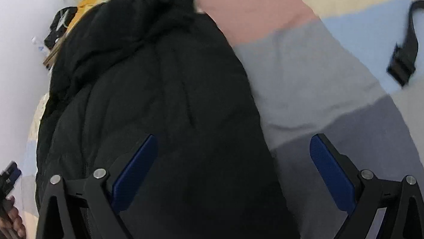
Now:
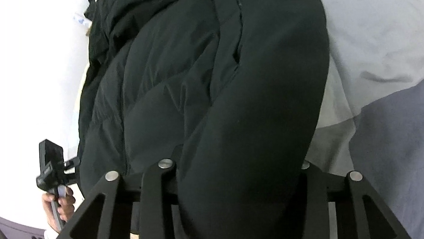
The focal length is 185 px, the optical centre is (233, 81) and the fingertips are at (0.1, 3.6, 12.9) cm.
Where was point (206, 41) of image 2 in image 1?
[153, 98]
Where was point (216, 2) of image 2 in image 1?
[162, 64]
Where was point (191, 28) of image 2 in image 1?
[142, 86]
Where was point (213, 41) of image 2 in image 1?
[158, 99]
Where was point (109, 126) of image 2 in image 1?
[69, 159]
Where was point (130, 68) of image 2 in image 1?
[90, 110]
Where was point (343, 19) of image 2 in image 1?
[260, 83]
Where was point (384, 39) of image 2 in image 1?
[293, 96]
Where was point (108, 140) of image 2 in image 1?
[68, 170]
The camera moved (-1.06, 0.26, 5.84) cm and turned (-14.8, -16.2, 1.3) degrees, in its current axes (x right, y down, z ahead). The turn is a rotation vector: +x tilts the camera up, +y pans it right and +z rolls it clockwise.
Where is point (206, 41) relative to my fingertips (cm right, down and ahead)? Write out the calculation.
Same point in image 1: (153, 98)
Lens distortion: too large to triangulate
Depth by eye: about 17.3 cm
Right of the camera = (x - centre x) * depth / focal length = (206 - 233) * 17.3 / 185 = -2.5 cm
Down from the camera = (y - centre y) * depth / focal length = (41 - 81) * 17.3 / 185 = -3.7 cm
Offset = (right, down, depth) - fingertips = (-2.5, -3.7, 17.3) - (0.1, 3.6, 12.9) = (-2.6, -7.3, 4.4) cm
Between the fingers? no
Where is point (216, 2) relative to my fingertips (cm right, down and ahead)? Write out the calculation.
Same point in image 1: (162, 64)
Lens distortion: too large to triangulate
Depth by eye: about 19.7 cm
Right of the camera: about -1.9 cm
Down from the camera: about -9.1 cm
Offset = (right, down, depth) - fingertips = (-1.9, -9.1, 19.7) - (0.1, 3.6, 12.9) = (-2.0, -12.7, 6.8) cm
Between the fingers? no
